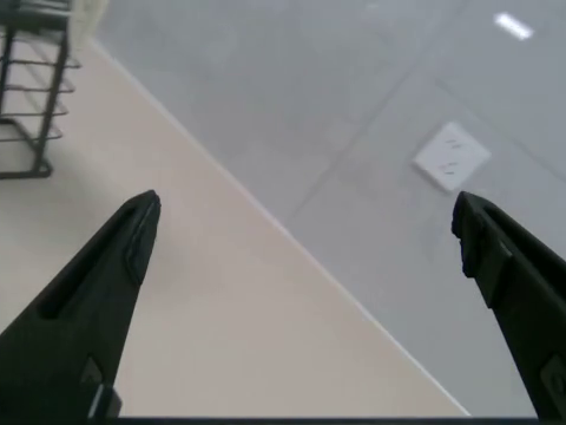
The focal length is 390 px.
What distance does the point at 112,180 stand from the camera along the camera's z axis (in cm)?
54.2

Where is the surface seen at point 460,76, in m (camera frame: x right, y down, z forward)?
(0.259, -0.199, 0.557)

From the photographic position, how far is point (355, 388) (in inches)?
19.57

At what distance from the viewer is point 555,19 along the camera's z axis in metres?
0.489

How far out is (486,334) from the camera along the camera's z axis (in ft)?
2.046

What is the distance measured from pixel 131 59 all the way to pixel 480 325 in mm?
926

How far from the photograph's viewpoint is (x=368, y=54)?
62.6 centimetres

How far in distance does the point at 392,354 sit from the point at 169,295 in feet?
1.157

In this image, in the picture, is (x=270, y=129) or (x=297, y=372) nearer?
(x=297, y=372)

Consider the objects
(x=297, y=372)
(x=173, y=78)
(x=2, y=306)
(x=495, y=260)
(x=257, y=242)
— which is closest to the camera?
(x=495, y=260)

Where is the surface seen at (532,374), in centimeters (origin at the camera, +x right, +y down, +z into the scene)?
(5.4, 3.5, 8.3)

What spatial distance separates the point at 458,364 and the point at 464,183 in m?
0.313

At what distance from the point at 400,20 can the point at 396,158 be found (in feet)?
0.697

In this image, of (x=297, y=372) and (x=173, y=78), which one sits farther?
(x=173, y=78)

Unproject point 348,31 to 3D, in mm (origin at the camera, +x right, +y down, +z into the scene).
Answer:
(108, -301, 635)

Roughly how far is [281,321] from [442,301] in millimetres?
305

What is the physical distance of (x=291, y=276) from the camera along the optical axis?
59.9 centimetres

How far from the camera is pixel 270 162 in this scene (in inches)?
30.44

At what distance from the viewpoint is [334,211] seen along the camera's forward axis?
0.723 meters

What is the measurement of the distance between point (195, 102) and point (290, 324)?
0.556m

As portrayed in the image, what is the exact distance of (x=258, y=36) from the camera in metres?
0.733

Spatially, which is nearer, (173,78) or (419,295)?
(419,295)

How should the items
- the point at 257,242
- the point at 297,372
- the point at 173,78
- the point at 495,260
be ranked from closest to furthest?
1. the point at 495,260
2. the point at 297,372
3. the point at 257,242
4. the point at 173,78
